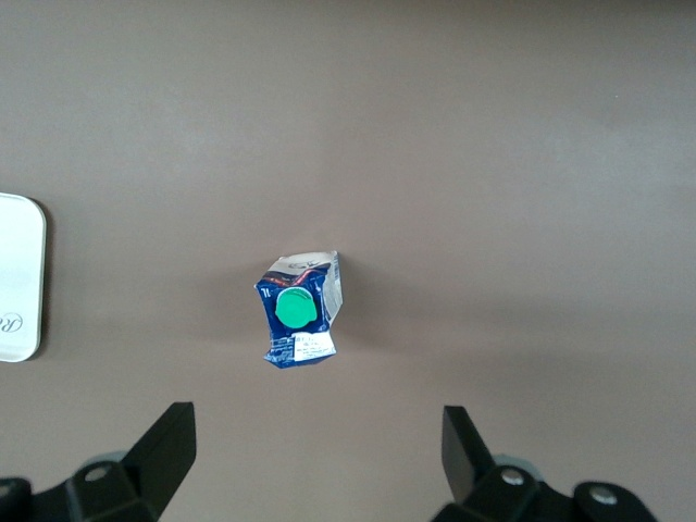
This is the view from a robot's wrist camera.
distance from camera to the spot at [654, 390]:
57 cm
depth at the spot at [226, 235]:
54 cm
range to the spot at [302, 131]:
52 cm
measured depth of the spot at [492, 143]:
52 cm
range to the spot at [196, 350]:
56 cm
